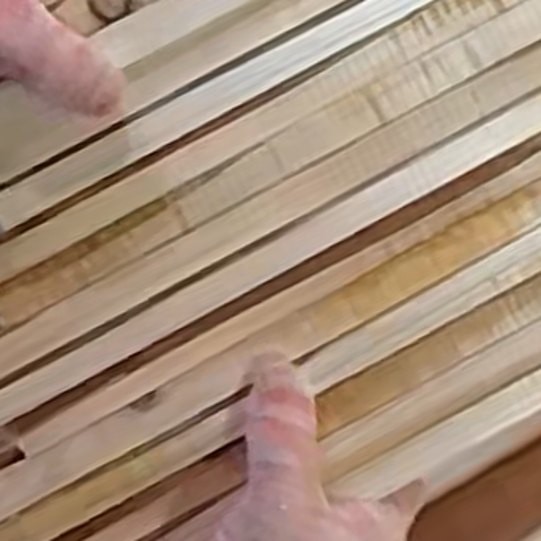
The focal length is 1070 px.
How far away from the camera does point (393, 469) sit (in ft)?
1.601

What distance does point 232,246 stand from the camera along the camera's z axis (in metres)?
0.473

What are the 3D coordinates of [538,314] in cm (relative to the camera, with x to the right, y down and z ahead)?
(12.1, 2.0, 47.8)

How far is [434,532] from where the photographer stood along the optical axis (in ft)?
2.139

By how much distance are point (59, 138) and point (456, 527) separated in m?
0.347

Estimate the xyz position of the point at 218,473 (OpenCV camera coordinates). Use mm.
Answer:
(-22, 89, 488)

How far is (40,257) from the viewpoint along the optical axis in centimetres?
47.2

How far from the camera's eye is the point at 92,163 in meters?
0.464

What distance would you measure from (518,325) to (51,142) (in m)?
0.220

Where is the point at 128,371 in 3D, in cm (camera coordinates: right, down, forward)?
(-6.1, 4.3, 48.1)

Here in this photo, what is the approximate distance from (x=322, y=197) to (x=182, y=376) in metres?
0.100

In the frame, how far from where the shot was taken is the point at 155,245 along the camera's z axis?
47.2cm

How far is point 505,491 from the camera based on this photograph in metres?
0.651

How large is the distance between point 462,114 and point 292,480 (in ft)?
0.570

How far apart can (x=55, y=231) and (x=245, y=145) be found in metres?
0.089

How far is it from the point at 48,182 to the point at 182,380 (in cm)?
10.4

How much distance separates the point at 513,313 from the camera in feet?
1.565

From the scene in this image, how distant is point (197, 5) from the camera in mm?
452
